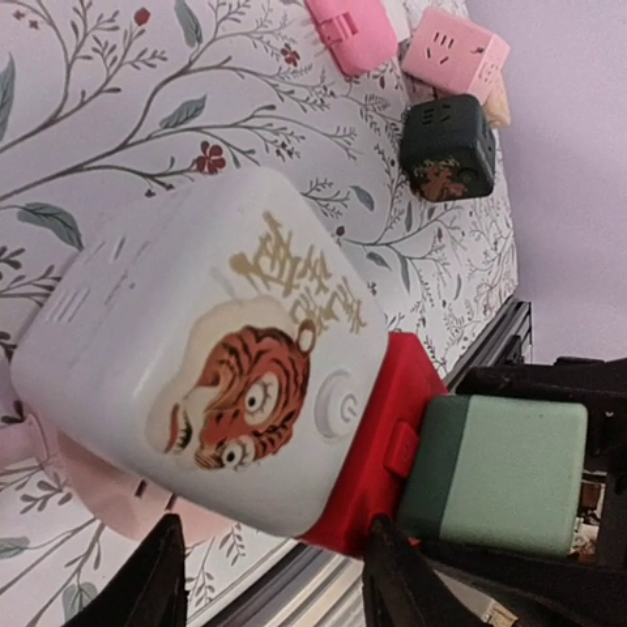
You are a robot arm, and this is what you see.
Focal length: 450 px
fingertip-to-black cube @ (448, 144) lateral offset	114 millimetres to the right
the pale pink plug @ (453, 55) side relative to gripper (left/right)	right
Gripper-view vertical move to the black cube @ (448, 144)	up
